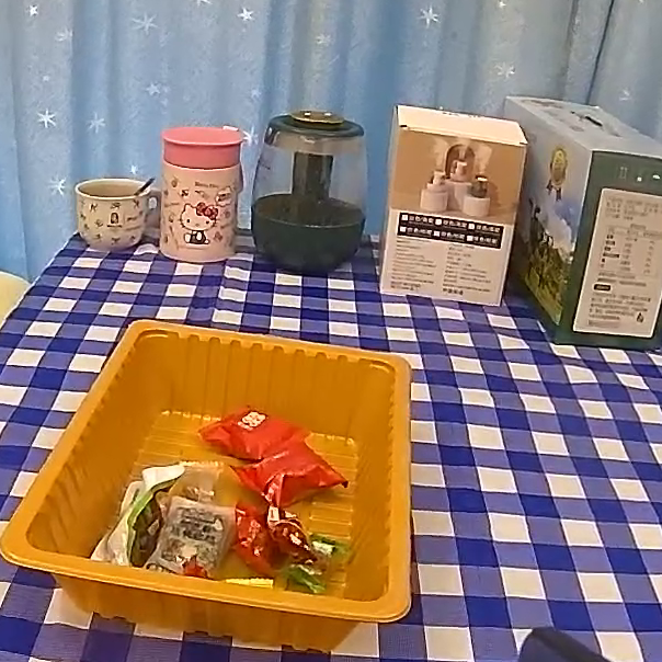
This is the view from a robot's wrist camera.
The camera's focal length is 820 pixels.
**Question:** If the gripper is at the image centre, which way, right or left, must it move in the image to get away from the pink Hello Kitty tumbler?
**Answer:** right

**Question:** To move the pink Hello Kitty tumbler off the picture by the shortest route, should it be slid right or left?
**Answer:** left

